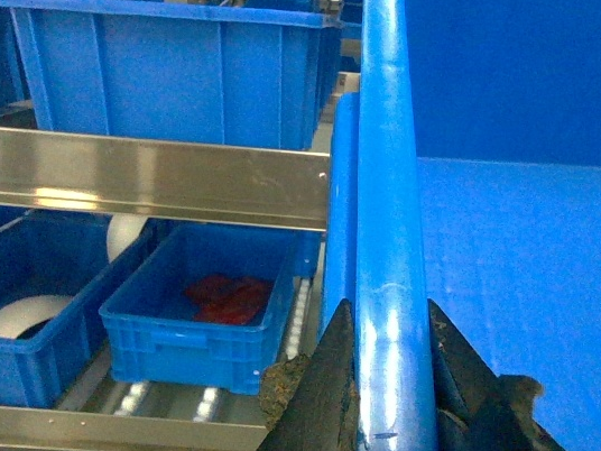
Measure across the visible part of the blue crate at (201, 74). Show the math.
Actual span: about 33.1 cm
Opposite edges: (24, 62), (318, 82)
Apparent span = sqrt((318 - 24)^2 + (82 - 62)^2) = 295 px
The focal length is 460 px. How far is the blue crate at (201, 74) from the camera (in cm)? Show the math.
Depth = focal length * actual span / apparent span = 460 * 33.1 / 295 = 51.6 cm
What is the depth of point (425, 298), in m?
0.09
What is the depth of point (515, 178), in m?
0.31
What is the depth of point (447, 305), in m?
0.26
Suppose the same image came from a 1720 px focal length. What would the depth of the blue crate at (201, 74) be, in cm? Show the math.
Depth = focal length * actual span / apparent span = 1720 * 33.1 / 295 = 193.0 cm
